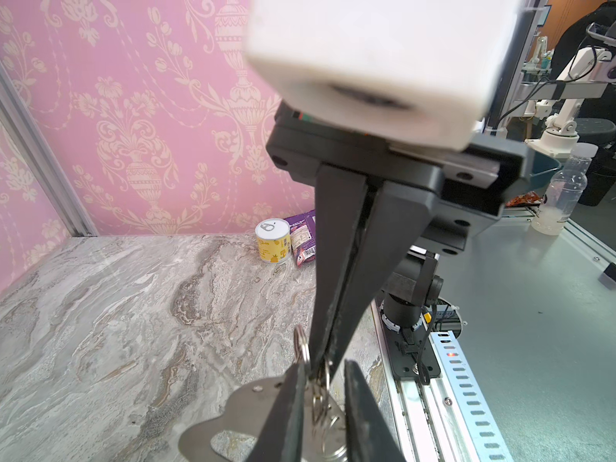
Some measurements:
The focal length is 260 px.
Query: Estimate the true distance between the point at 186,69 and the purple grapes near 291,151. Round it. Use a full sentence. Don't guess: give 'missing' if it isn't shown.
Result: missing
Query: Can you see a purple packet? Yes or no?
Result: Yes
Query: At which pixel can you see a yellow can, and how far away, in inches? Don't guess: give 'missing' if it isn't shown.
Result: 273,241, 22 inches
